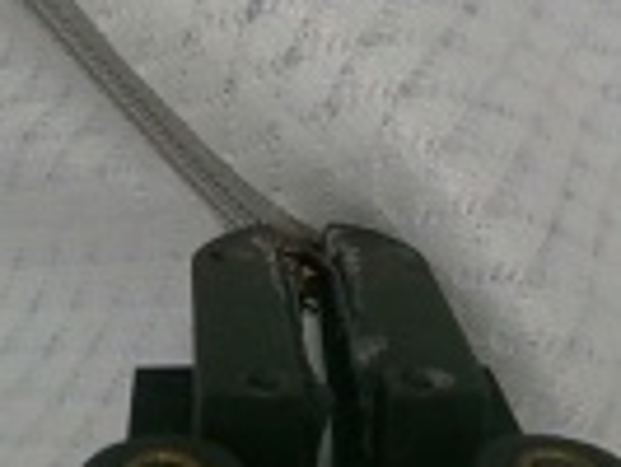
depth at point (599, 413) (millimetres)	102
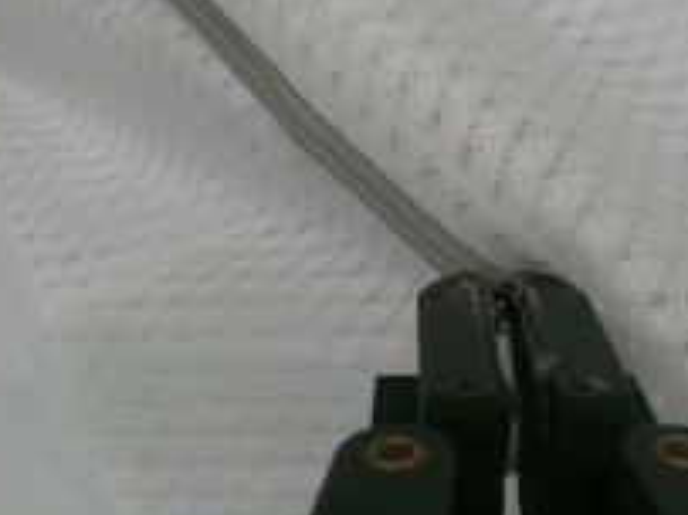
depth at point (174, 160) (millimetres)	173
